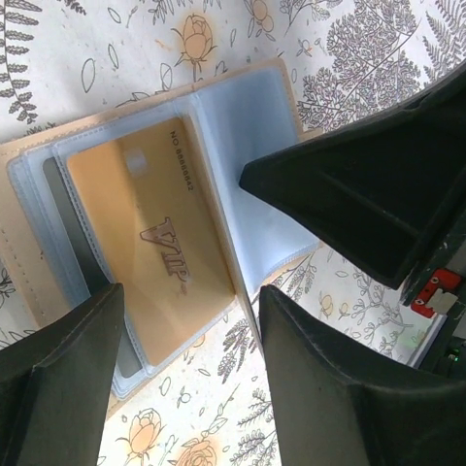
Q1. Suppose the robot wants the dark grey card @ 74,233 dead centre in its view. Should it rotate the camera left or right?
Options: right | left
A1. left

Q2. If the arm must approach the dark grey card @ 74,233 from the side without crossing over the gold credit card @ 158,228 in the image, should it come from the right or left?
Options: left | right
A2. left

